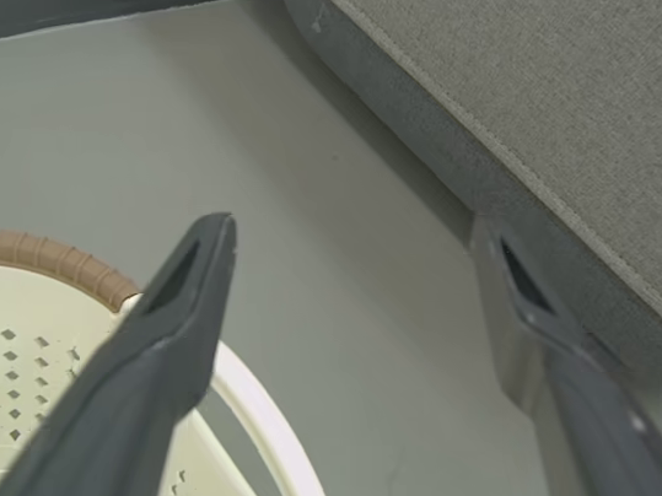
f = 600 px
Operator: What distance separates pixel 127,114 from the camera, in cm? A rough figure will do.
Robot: 44 centimeters
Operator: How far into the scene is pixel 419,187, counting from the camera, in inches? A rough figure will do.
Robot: 20 inches
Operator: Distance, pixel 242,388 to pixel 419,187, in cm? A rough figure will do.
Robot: 35 centimeters
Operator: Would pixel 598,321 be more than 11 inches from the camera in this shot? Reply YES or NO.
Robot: YES
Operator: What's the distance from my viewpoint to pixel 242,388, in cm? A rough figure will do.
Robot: 19 centimeters
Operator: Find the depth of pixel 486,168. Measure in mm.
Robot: 396 millimeters
